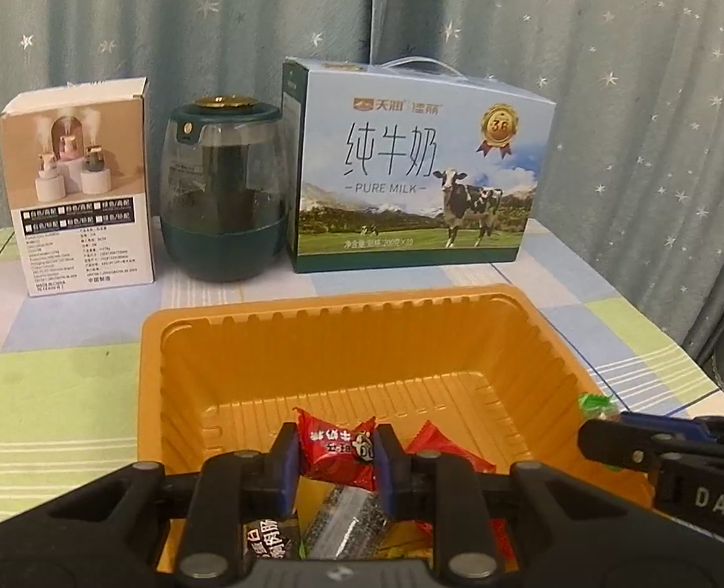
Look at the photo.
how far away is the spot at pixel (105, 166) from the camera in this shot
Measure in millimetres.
336 mm

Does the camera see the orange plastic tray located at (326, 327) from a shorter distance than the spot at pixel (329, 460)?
Nope

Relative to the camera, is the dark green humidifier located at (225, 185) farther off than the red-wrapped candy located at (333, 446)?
Yep

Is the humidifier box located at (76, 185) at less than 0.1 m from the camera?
Nope

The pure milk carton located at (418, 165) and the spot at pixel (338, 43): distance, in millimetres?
192 mm

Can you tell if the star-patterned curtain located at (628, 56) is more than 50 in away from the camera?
Nope

